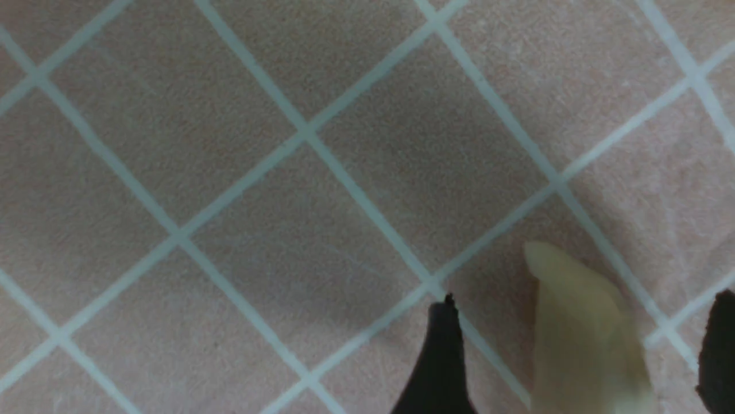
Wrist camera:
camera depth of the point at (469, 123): 0.131 m
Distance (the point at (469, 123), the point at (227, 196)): 0.064 m
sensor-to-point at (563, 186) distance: 0.134 m
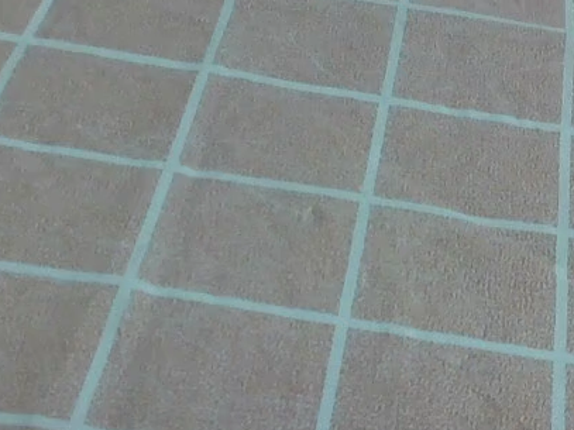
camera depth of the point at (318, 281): 0.293 m
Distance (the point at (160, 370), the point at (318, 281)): 0.045 m
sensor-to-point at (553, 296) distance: 0.296 m
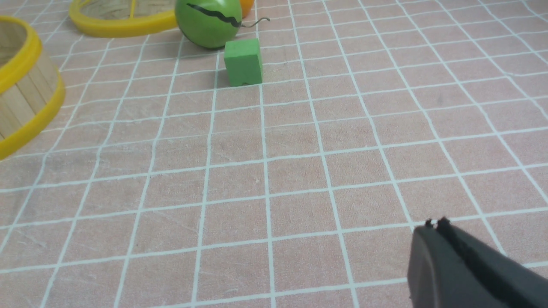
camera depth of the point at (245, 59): 0.393 m
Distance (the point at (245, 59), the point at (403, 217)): 0.223 m
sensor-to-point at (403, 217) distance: 0.272 m
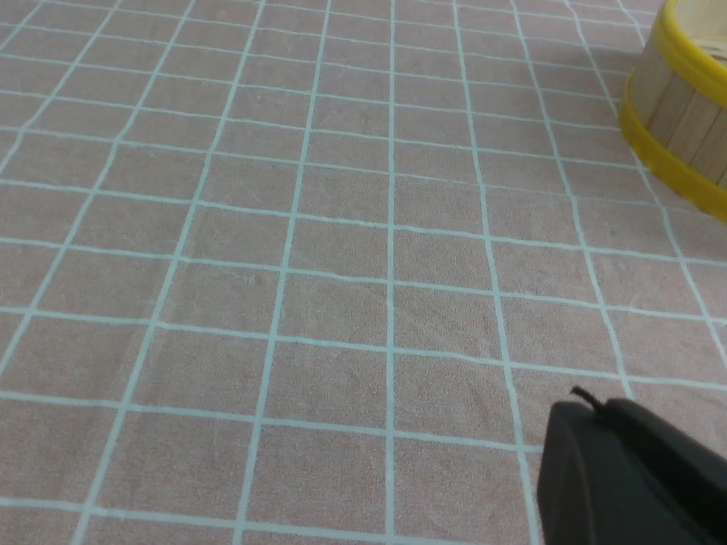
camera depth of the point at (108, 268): 0.295 m
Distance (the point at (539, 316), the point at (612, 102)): 0.231 m
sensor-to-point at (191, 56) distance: 0.443 m
